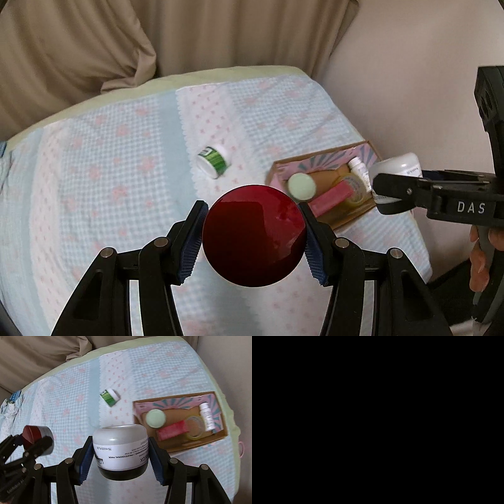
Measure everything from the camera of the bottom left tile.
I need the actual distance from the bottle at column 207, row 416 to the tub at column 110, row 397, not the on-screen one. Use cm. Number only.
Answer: 38.6
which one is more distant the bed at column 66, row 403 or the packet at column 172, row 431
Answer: bed
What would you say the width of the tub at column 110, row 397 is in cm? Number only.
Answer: 7.2
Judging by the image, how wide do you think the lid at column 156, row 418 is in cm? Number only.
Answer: 7.4
